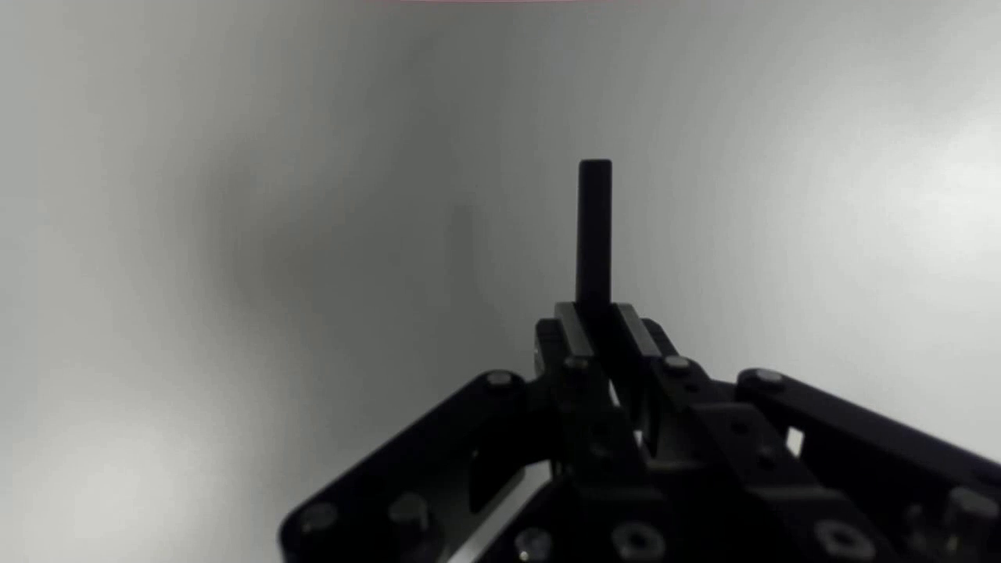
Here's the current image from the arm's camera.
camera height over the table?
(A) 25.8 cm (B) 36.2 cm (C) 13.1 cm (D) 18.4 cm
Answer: A
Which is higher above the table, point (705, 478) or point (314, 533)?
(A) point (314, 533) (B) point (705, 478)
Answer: A
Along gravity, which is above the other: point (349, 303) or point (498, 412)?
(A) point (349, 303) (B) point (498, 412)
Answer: B
